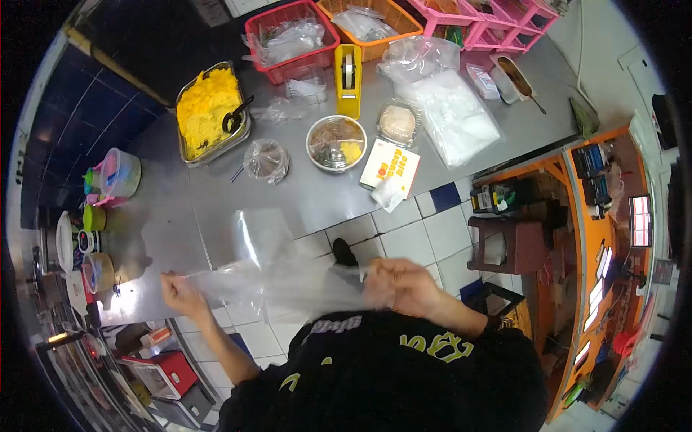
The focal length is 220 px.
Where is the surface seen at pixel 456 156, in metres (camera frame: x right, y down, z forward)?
(0.275, -0.145, 0.497)

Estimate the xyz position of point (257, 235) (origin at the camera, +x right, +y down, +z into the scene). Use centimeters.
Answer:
(-12.5, 2.9, 29.2)

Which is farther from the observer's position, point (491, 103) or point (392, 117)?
point (491, 103)

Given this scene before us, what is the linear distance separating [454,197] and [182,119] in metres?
1.470

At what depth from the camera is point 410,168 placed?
463 millimetres

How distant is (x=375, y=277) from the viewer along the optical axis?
0.249 m

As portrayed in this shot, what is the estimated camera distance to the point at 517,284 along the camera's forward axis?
4.183 ft

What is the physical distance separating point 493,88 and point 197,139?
894 millimetres

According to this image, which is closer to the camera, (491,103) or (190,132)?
(190,132)

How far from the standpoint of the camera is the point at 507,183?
1.099 metres

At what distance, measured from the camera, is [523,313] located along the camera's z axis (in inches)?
34.79

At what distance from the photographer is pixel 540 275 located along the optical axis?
104.0cm

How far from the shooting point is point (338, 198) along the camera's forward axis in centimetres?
53.2

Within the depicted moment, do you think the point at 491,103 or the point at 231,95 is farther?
the point at 491,103

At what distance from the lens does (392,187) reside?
0.460 meters

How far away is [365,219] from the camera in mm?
1340

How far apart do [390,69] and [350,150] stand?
28.3 centimetres

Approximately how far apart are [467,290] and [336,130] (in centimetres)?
141.5

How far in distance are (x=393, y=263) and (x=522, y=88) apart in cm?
69.5

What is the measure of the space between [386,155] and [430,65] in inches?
12.34

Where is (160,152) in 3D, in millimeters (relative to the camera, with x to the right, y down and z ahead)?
(-604, -202, 508)
